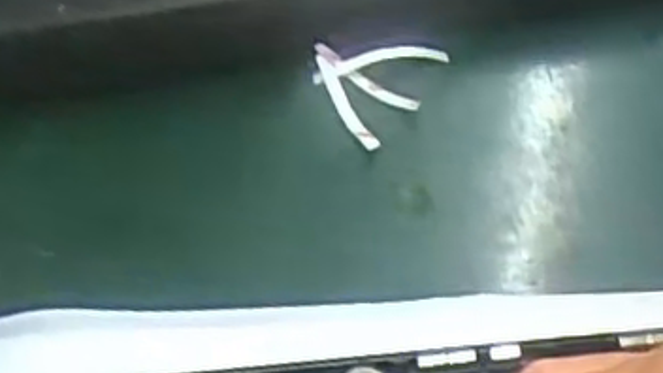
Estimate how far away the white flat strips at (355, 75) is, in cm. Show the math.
Opposite edges: (314, 60), (449, 60)
Real size ~ 4.0 cm
Size in pixels = 449 - 314 = 135 px
Focal length ~ 1200 px
Depth = focal length * real size / size in pixels = 1200 * 4.0 / 135 = 35.6 cm
